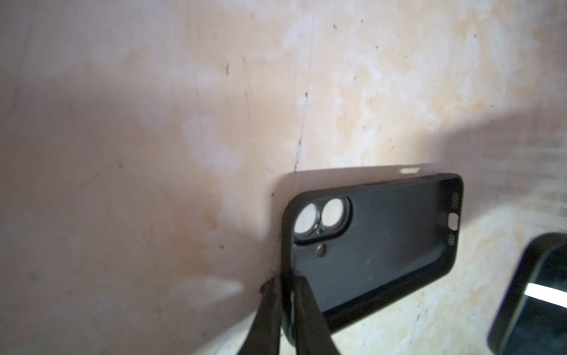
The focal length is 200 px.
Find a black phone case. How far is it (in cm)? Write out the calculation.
Position in the image: (390, 249)
Opposite edges: (363, 184), (379, 308)
Size in the image = sqrt((379 - 363)^2 + (308 - 184)^2) = 125 px
Real size: about 7.4 cm
Depth = focal length * real size / size in the image = 200 * 7.4 / 125 = 11.8 cm
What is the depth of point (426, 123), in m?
0.136
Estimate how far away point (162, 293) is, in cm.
7.6
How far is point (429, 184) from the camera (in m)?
0.137
